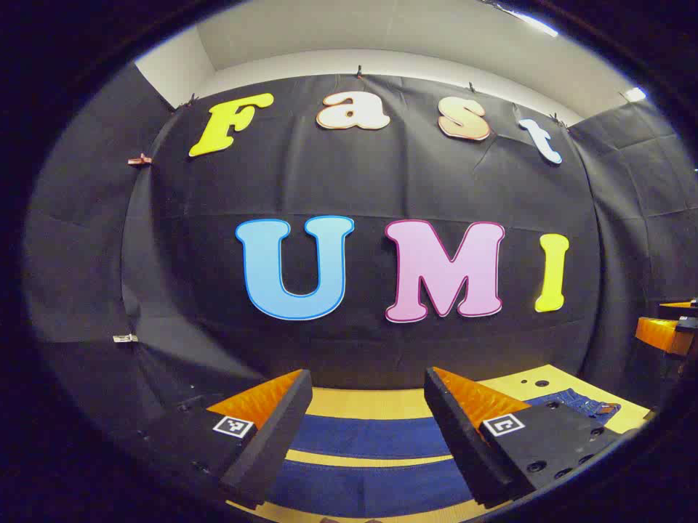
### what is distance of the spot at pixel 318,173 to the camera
0.653 m or so.

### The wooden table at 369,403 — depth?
That's 0.631 m.

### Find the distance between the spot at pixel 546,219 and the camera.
Looks like 0.588 m.

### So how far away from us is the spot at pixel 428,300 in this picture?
Approximately 0.607 m.

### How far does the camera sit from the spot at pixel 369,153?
Around 0.652 m.

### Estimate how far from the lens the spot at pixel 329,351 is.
It's 0.658 m away.

